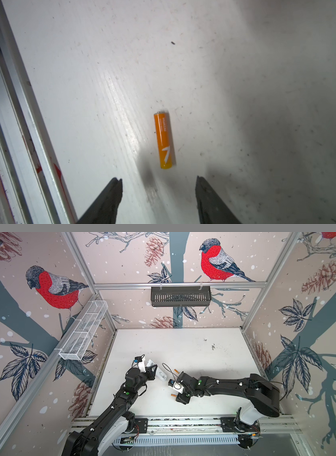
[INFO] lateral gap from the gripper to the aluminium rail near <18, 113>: Left: 14.4cm.
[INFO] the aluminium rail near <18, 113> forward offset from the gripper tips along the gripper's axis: 6.2cm.
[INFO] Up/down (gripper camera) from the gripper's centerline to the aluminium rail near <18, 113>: Up.
